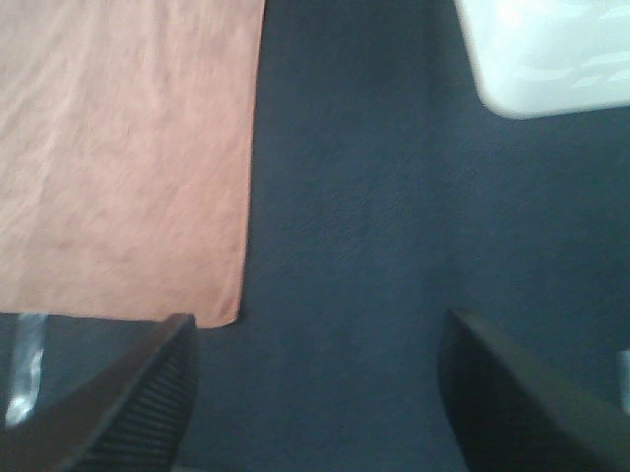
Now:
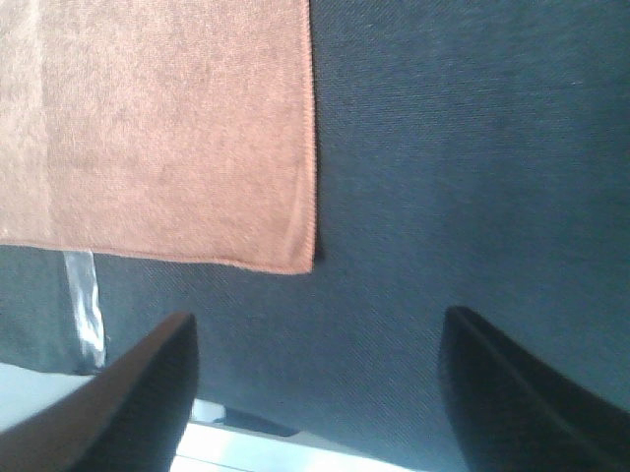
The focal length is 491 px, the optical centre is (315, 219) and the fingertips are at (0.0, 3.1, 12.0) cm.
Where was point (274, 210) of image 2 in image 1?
[210, 284]
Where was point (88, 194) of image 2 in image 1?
[57, 268]
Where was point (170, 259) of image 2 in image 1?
[119, 318]
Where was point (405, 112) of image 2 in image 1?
[305, 221]
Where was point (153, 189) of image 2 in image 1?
[115, 266]
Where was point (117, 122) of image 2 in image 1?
[97, 218]
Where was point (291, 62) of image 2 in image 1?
[236, 187]
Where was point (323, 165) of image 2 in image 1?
[251, 252]
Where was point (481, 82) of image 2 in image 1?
[352, 207]
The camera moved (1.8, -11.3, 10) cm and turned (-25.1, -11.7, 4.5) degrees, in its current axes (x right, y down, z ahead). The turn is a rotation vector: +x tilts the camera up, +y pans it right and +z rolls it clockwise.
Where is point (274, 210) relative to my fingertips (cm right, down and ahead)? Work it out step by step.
In image 1: (210, 284)
Lens distortion: small
Corrected for the turn = (210, 284) rotated by (25.1, 11.7, -4.5) degrees = (308, 68)
Parallax in y = 68 - 210 = -142 px
Pixels from centre = 68 - 219 = -151 px
Depth = (focal length * move down - pixels from centre * move ahead) / parallax = (491 * (-11.3) - (-151) * 10) / (-142) = (-5548.3 - (-1510)) / (-142) = -4038.3 / (-142) = 28.4 cm
Right of the camera = (x - centre x) * depth / focal length = (274 - 315) * 28.4 / 491 = -2.4 cm
Down from the camera = (y - centre y) * depth / focal length = (210 - 219) * 28.4 / 491 = -0.5 cm
From the fingertips = (right, down, depth) - fingertips = (-2.4, -0.5, 28.4) - (0.0, 3.1, 12.0) = (-2.4, -3.6, 16.4) cm
Between the fingers? no
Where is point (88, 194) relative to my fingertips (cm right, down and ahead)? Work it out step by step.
In image 1: (57, 268)
Lens distortion: small
Corrected for the turn = (57, 268) rotated by (25.1, 11.7, -4.5) degrees = (163, 67)
Parallax in y = 67 - 194 = -127 px
Pixels from centre = 67 - 219 = -152 px
Depth = (focal length * move down - pixels from centre * move ahead) / parallax = (491 * (-11.3) - (-152) * 10) / (-127) = (-5548.3 - (-1520)) / (-127) = -4028.3 / (-127) = 31.7 cm
Right of the camera ~ -14.5 cm
Down from the camera ~ -1.6 cm
From the fingertips = (right, down, depth) - fingertips = (-14.5, -1.6, 31.7) - (0.0, 3.1, 12.0) = (-14.5, -4.7, 19.7) cm
Between the fingers? no
